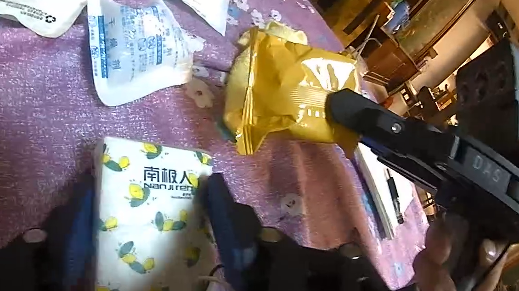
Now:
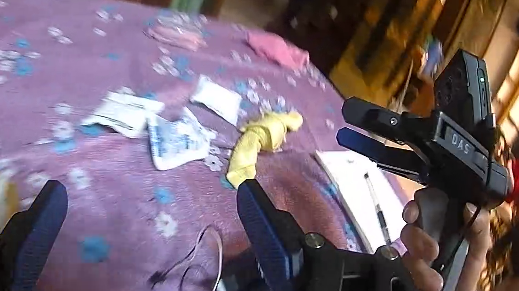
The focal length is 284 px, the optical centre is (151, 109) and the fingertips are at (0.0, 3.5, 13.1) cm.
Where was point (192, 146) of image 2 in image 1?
[167, 59]
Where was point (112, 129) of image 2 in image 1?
[16, 23]
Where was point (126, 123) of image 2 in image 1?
[43, 10]
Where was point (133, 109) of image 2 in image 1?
out of view
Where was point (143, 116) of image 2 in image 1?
[77, 0]
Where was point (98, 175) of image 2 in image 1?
out of view
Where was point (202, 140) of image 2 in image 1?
[184, 51]
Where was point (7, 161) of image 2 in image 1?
out of view
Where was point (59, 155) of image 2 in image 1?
out of view
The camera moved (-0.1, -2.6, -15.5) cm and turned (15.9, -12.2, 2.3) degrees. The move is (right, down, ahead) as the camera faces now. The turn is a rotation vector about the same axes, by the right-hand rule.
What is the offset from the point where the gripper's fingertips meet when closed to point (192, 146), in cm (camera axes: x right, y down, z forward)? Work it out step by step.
Same point in image 1: (167, 59)
Lens distortion: small
With the camera's turn undone = (167, 59) rotated by (-15.9, 12.2, -2.3) degrees = (229, 136)
Disparity in x = 229 − 192 = 37 px
Pixels from centre = 229 − 151 = 78 px
Depth = (focal length × move right − pixels from centre × move ahead) ÷ disparity = (284 × (-0.1) − 78 × (-15.5)) ÷ 37 = (-28.4 − (-1209)) ÷ 37 = 1180.6 ÷ 37 = 31.9 cm
Right of the camera = (x − centre x) × depth ÷ focal length = (192 − 151) × 31.9 ÷ 284 = 4.6 cm
Down from the camera = (y − centre y) × depth ÷ focal length = (146 − 109) × 31.9 ÷ 284 = 4.2 cm
Offset = (right, down, depth) − fingertips = (4.6, 4.2, 31.9) − (0.0, 3.5, 13.1) = (4.6, 0.7, 18.8) cm
Would closing now pinch that exact spot? no
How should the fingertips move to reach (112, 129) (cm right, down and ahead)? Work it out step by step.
Same point in image 1: (16, 23)
Lens distortion: too large to triangulate
Depth ≈ 33.0 cm
Right of the camera = (x − centre x) × depth ÷ focal length = (112 − 151) × 33.0 ÷ 284 = -4.5 cm
Down from the camera = (y − centre y) × depth ÷ focal length = (129 − 109) × 33.0 ÷ 284 = 2.3 cm
Offset = (right, down, depth) − fingertips = (-4.5, 2.3, 33.0) − (0.0, 3.5, 13.1) = (-4.5, -1.2, 19.9) cm
Would closing now pinch that exact spot? no
